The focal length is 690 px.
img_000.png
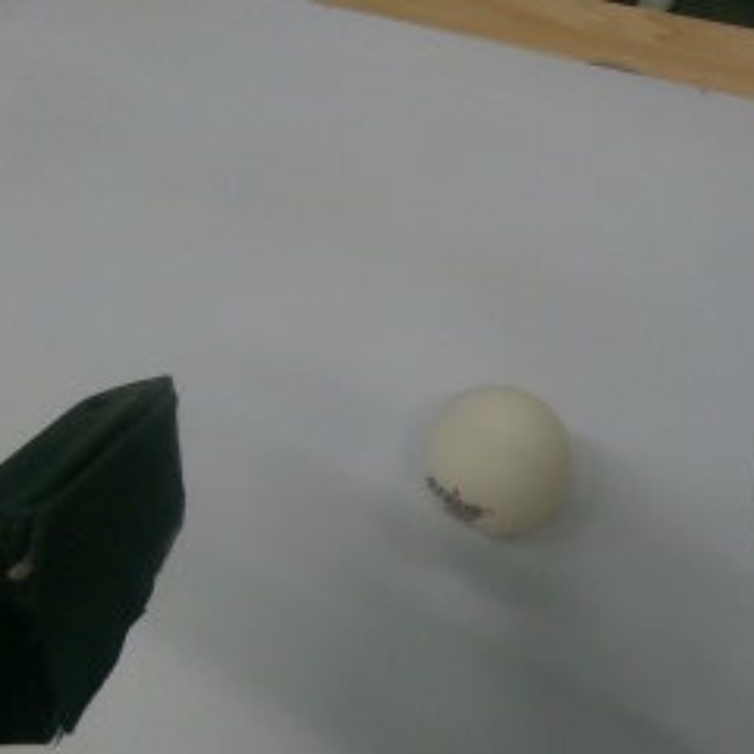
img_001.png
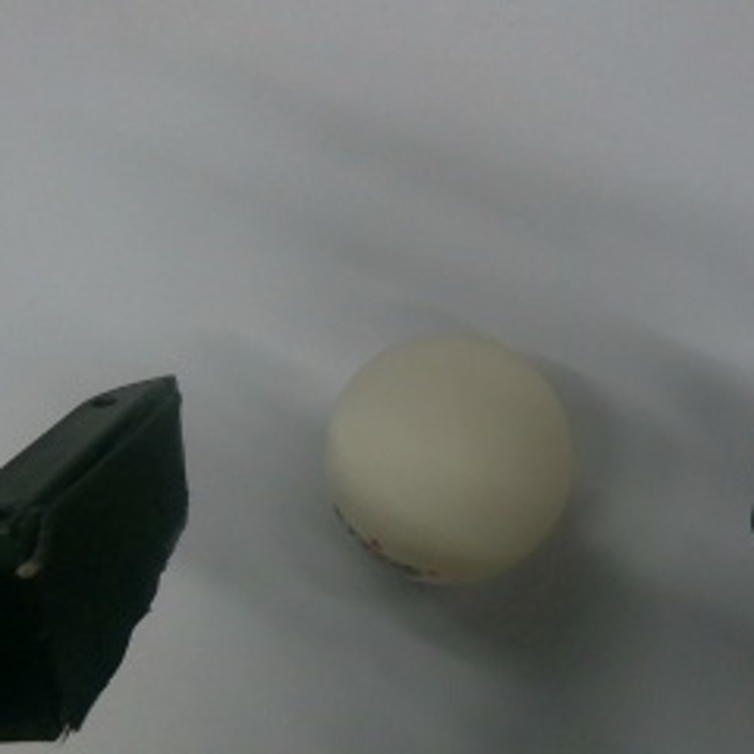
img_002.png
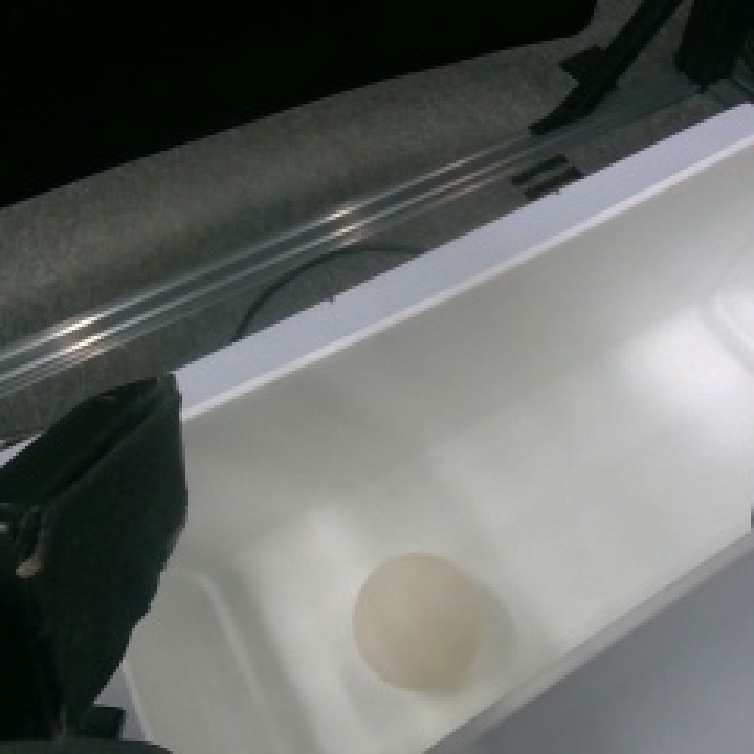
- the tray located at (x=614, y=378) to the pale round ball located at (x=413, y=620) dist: 12 centimeters
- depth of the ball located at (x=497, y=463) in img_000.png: 17 centimeters
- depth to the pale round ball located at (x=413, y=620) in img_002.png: 23 centimeters
